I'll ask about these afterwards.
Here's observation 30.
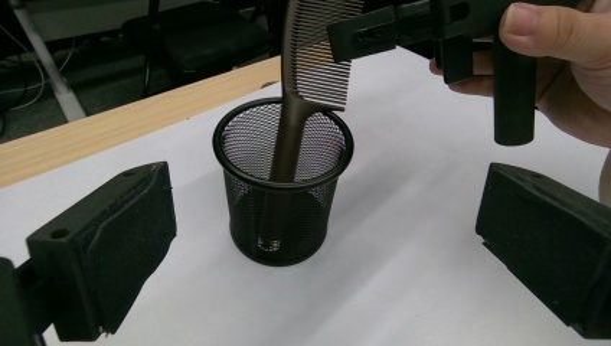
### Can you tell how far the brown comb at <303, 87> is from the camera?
8.7 inches.

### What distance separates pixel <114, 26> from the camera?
54.8 inches.

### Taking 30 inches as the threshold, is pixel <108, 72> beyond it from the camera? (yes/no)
Yes.

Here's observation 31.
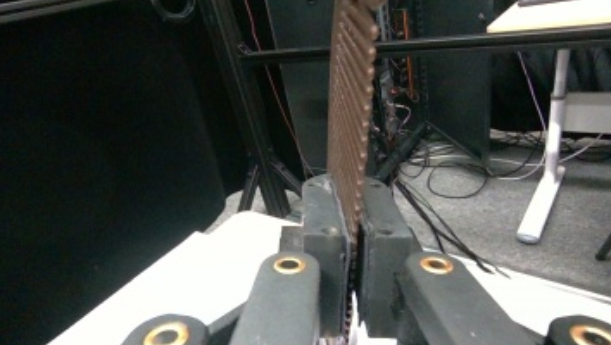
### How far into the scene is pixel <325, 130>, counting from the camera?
67.2 inches.

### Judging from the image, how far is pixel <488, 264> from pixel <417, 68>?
41.1 inches.

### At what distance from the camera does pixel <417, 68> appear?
73.5 inches.

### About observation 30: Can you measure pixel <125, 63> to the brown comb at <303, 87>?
72.1 inches.

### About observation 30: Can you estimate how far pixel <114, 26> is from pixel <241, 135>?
61.0 inches.

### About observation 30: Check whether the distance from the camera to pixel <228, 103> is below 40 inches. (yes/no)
Yes.

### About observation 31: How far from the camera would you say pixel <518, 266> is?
47.2 inches.

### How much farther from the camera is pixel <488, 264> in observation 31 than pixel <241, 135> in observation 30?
39.5 inches.

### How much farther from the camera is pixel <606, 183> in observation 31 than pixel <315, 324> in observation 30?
49.1 inches.

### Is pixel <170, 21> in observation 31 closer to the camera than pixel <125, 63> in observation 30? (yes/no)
Yes.

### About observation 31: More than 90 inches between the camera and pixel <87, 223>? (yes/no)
No.

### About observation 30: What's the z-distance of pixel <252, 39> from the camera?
41.5 inches.

